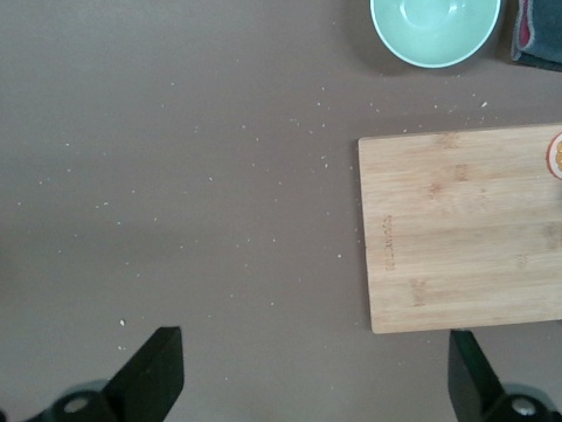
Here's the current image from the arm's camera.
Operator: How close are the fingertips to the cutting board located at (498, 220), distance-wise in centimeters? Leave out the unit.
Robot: 38.7
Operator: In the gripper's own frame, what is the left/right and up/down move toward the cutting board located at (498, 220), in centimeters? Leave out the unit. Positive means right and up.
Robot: 18.1, -3.0
